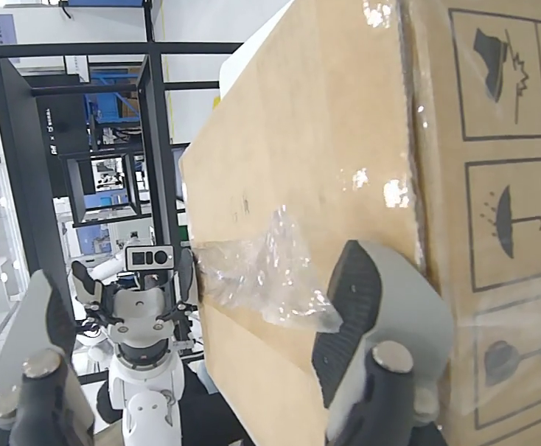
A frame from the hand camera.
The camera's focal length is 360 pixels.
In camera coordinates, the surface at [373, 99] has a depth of 10.3 centimetres.
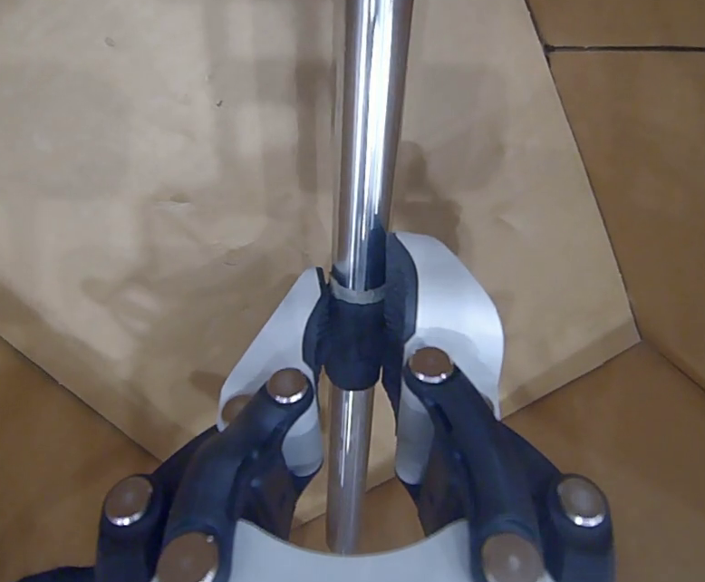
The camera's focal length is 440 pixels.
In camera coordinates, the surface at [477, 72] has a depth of 13.7 centimetres.
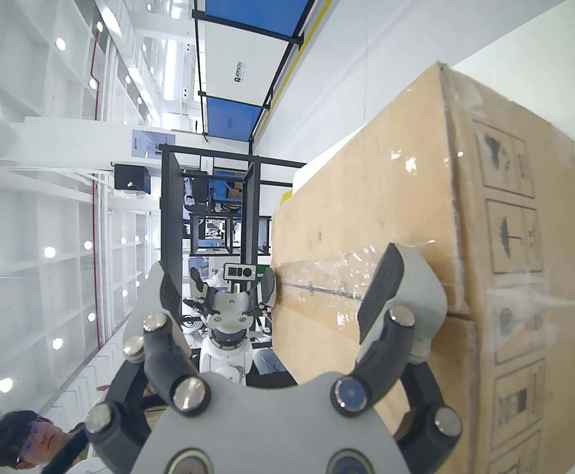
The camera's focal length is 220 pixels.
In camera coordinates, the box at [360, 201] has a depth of 15.7 centimetres.
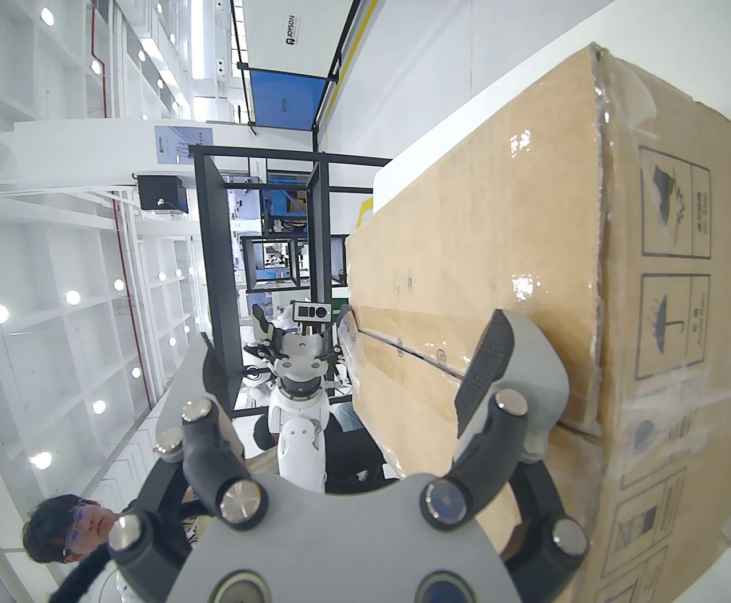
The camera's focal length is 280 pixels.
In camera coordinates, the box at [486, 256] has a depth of 11.8 centimetres.
